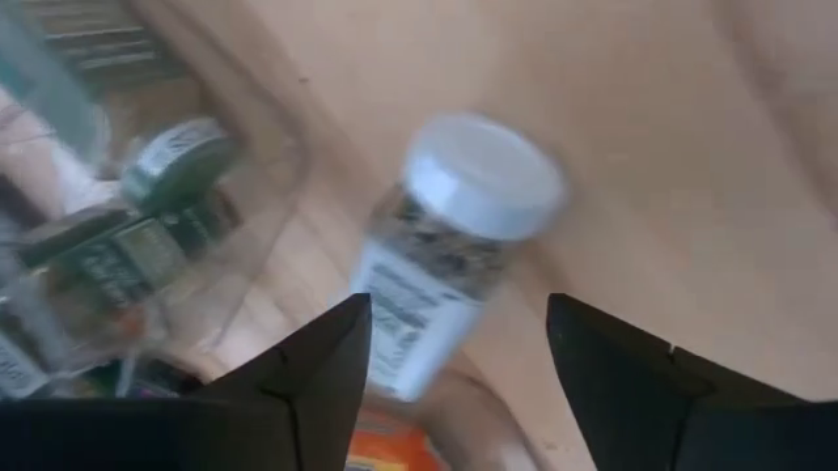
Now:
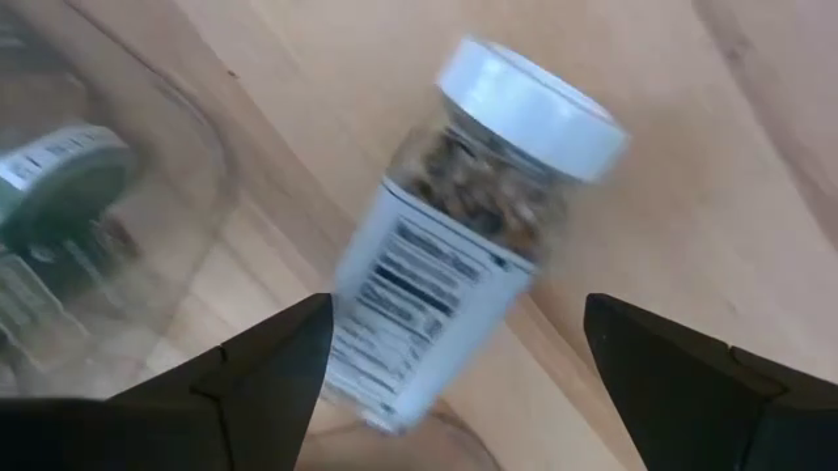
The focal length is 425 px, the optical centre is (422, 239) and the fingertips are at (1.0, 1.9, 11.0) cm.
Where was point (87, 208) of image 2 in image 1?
[202, 181]
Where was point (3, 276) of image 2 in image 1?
[144, 235]
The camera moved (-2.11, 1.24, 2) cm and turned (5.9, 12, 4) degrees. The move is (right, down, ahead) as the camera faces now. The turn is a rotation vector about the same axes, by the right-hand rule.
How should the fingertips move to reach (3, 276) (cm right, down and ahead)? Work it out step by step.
Match in image 1: (144, 235)
Lens distortion: small
With the camera's turn undone = (144, 235) rotated by (-5.9, -12, -4) degrees = (-7, 309)
Disparity in y = 309 − 276 = 33 px
Pixels from centre = 309 − 239 = 70 px
Depth = (focal length × move down − pixels from centre × move ahead) ÷ disparity = (425 × 1.24 − 70 × 2) ÷ 33 = (527 − 140) ÷ 33 = 387 ÷ 33 = 11.7 cm
Right of the camera ≈ -11.7 cm
Down from the camera ≈ 1.0 cm
Offset = (right, down, depth) − fingertips = (-11.7, 1.0, 11.7) − (1.0, 1.9, 11.0) = (-12.7, -0.9, 0.7) cm
Would closing now pinch that exact spot? no
